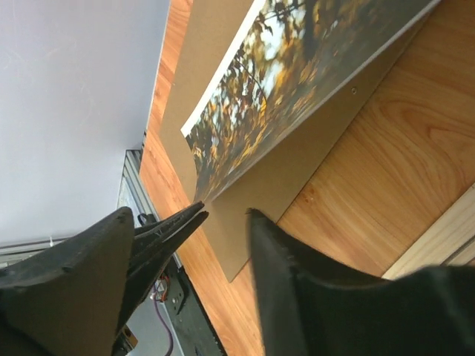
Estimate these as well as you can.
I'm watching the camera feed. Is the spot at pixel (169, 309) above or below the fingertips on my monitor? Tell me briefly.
The spot at pixel (169, 309) appears below the fingertips in the photo.

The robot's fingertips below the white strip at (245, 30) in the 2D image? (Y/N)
Y.

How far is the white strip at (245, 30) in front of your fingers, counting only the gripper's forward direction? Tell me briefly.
Around 0.261 metres to go.

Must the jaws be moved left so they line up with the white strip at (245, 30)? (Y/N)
N

